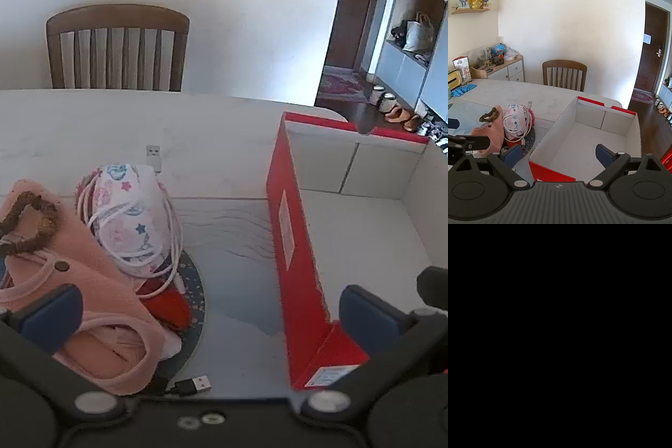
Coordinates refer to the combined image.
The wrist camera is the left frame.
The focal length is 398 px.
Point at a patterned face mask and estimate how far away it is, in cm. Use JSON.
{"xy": [129, 206], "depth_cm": 32.2}
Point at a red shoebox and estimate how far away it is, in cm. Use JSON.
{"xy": [297, 238], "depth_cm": 30.6}
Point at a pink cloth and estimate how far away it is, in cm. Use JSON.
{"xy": [94, 312], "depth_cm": 25.0}
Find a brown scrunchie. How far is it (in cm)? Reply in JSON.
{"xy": [20, 228], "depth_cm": 31.7}
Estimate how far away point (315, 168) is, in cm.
46.4
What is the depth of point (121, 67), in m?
1.20
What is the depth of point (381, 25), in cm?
266.4
